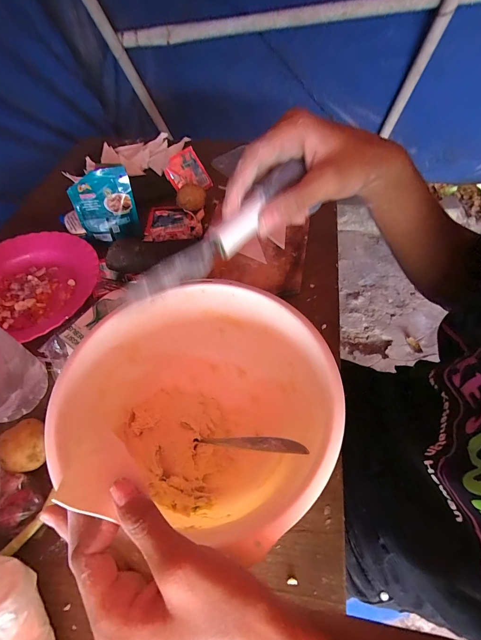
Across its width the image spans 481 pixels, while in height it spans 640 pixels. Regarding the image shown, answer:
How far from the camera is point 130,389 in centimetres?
34.7

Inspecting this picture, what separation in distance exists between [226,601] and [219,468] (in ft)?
0.541

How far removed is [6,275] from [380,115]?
1.403 meters

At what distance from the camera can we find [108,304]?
39.5 cm

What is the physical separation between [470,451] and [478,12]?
1.325 meters

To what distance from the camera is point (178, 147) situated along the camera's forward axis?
0.678 meters

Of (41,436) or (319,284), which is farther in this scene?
(319,284)

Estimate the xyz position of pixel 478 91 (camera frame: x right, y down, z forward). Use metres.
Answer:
(0.866, -0.829, 1.170)

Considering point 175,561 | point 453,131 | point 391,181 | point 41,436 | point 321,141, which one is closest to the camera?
point 175,561

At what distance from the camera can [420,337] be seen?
1295 mm

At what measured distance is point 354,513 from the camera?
361mm

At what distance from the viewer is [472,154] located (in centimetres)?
138.8

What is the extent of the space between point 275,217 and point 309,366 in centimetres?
14.2

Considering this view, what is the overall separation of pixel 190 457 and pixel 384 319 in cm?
125.9

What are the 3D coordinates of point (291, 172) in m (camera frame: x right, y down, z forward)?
(0.040, -0.117, 0.249)

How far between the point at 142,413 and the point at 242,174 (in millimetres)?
253

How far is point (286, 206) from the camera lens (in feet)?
0.776

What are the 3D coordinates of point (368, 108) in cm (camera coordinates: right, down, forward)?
(49.3, -81.6, 123.1)

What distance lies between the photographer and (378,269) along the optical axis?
1.561 metres

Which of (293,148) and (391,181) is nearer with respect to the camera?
(293,148)

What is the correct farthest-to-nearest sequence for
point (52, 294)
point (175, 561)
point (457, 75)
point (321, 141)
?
point (457, 75), point (52, 294), point (321, 141), point (175, 561)

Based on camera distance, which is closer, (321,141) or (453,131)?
(321,141)

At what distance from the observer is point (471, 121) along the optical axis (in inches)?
49.83
